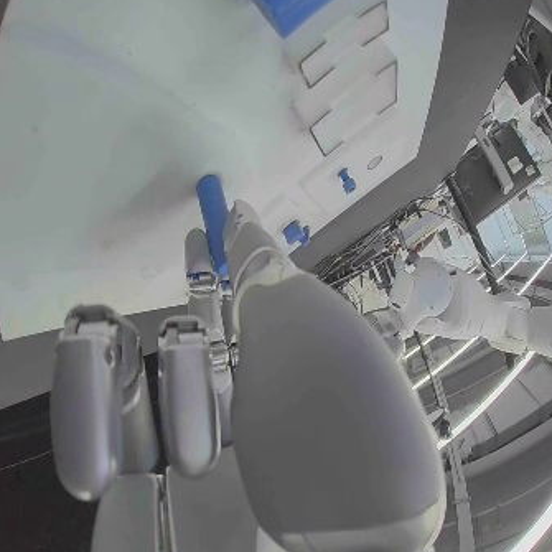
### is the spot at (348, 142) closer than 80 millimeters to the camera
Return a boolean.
false

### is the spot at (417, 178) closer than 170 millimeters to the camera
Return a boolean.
false

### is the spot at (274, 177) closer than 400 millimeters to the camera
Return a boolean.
true

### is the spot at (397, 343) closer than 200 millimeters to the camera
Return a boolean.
false

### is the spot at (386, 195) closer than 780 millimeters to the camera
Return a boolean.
true

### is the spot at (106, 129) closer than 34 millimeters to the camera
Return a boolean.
false

